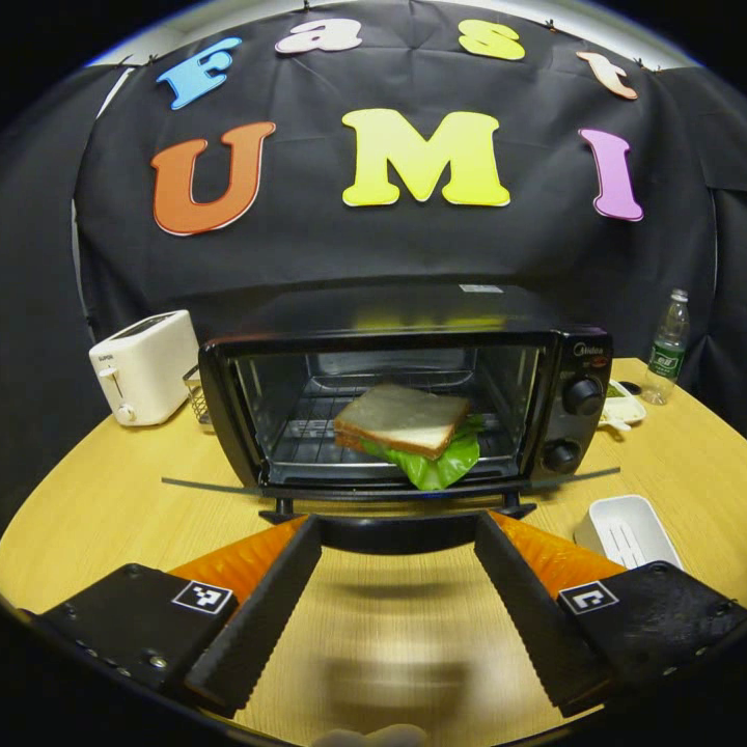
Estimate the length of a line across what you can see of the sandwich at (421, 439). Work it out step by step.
True span ≈ 13.4 cm
Opposite edges: (334, 422), (478, 450)
Span in pixels = sqrt((478 - 334)^2 + (450 - 422)^2) = 147 px
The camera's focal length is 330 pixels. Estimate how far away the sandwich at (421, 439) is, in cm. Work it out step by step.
Depth = focal length * true span / span in pixels = 330 * 13.4 / 147 = 30.1 cm
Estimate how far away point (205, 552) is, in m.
0.226
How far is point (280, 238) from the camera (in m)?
0.538
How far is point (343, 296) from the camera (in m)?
0.355
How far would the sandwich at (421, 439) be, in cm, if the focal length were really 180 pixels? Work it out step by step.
Depth = focal length * true span / span in pixels = 180 * 13.4 / 147 = 16.4 cm
